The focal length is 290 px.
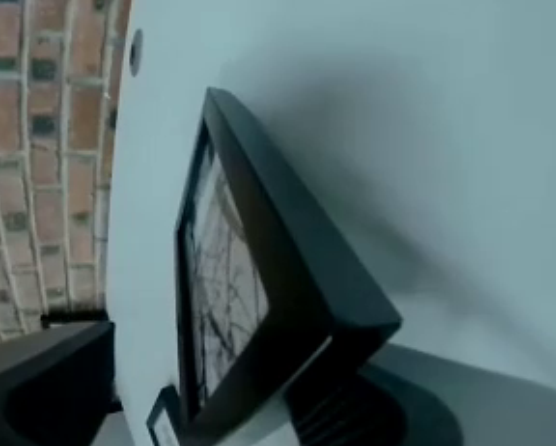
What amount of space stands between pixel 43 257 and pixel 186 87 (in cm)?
44.7

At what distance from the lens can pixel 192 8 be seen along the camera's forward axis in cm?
17.3

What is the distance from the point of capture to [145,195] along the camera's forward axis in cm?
27.8

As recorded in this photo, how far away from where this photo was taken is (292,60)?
0.120 meters

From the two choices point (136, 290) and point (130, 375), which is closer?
point (136, 290)

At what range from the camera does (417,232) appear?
0.095m

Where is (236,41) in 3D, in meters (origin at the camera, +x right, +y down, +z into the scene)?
(-0.019, -0.101, 0.144)

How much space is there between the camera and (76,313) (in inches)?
20.68

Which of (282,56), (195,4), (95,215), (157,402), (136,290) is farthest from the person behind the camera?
(95,215)

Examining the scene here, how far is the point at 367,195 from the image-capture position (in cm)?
10.6

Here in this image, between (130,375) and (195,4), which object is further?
(130,375)

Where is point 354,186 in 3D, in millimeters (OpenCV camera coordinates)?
(29, -13, 110)

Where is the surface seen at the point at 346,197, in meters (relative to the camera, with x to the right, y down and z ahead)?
(0.026, -0.009, 0.113)

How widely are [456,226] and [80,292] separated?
63.7 cm

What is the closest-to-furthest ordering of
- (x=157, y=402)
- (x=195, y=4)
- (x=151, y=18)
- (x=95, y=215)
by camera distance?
(x=195, y=4) → (x=151, y=18) → (x=157, y=402) → (x=95, y=215)

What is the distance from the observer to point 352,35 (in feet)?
0.321

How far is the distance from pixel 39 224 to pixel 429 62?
531 mm

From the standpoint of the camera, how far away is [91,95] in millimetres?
327

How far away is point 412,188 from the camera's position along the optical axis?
0.309 feet

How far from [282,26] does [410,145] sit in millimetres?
80

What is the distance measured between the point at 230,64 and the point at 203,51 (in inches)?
1.44

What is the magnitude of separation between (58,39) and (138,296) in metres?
0.356

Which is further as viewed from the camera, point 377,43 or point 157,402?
point 157,402
